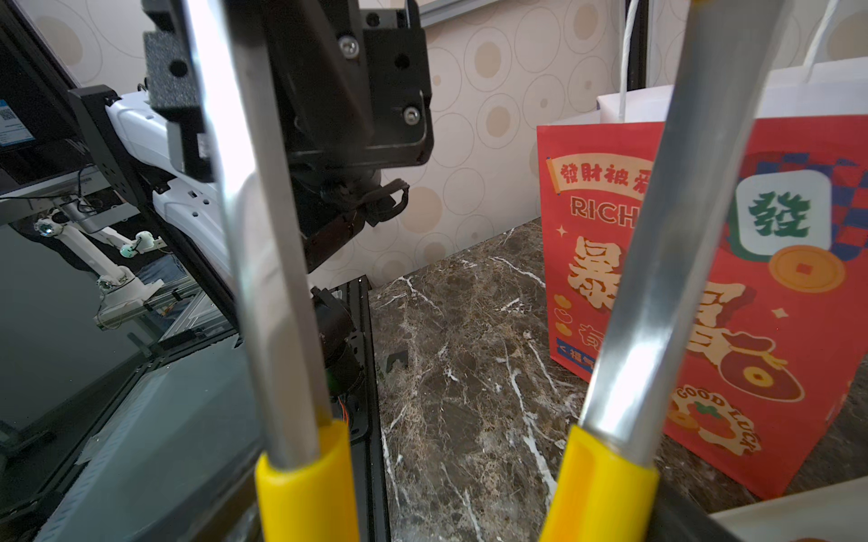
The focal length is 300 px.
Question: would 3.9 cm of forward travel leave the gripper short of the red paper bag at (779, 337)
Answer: yes

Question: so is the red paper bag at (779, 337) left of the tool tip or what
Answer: no

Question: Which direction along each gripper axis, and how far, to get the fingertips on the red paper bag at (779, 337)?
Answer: right: 20.9 cm, then down: 2.9 cm, then forward: 8.7 cm

